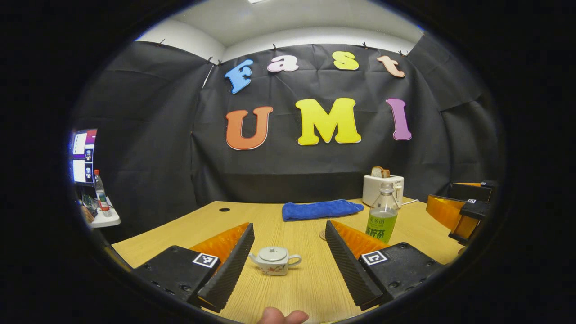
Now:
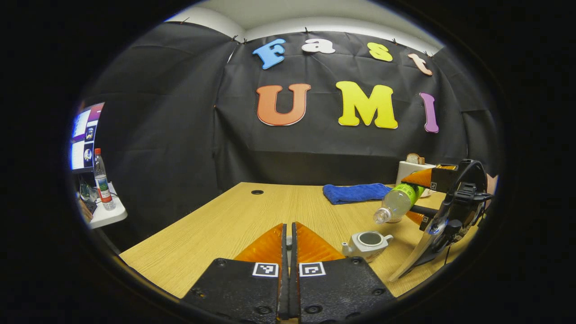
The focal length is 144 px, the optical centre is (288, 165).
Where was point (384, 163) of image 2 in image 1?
[348, 179]
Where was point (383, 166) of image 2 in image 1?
[347, 182]
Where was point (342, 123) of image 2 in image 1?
[301, 144]
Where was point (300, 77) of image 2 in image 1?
[264, 100]
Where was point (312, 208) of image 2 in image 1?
[263, 224]
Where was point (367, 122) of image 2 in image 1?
[327, 140]
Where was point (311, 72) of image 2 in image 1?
[274, 93]
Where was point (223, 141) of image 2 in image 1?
[199, 164]
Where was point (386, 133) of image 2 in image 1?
[349, 148]
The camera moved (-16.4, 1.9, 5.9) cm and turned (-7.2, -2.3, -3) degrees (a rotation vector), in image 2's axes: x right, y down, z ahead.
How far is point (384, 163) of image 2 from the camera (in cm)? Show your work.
Match in image 1: (348, 179)
Lens distortion: too large to triangulate
Depth ≈ 63.4 cm
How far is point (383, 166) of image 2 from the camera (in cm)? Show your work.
Match in image 1: (347, 182)
Lens distortion: too large to triangulate
Depth ≈ 63.9 cm
